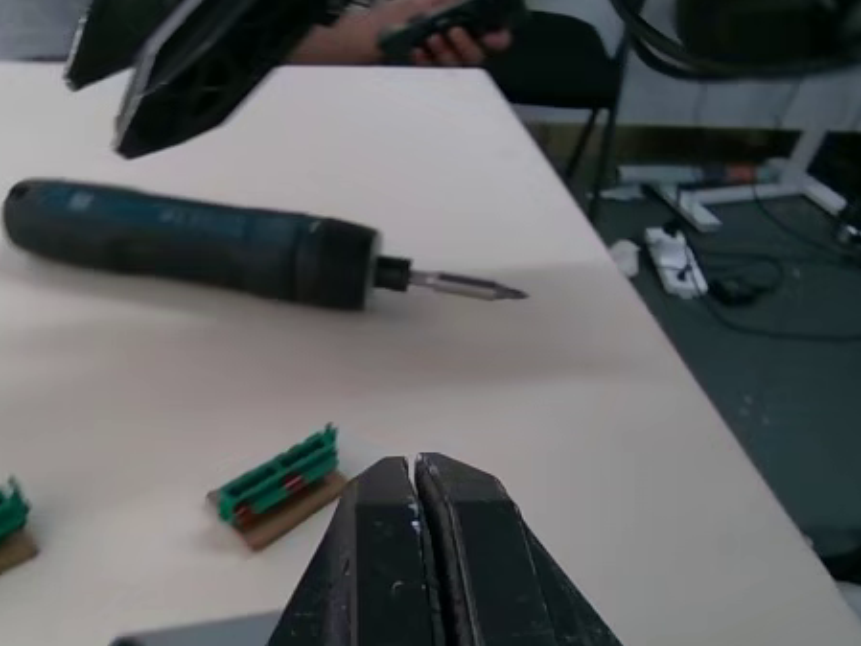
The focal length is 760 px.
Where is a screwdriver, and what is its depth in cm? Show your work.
Pixel: (265, 253)
Opposite edges: (5, 208), (525, 296)
Apparent span = √((525 - 5)² + (296 - 208)²) = 527 px
Real span ≈ 23.0 cm
Distance = focal length · real span / apparent span = 760 · 23.0 / 527 = 33.2 cm
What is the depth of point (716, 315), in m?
1.36
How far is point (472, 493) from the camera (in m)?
0.08
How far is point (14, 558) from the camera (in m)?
0.23
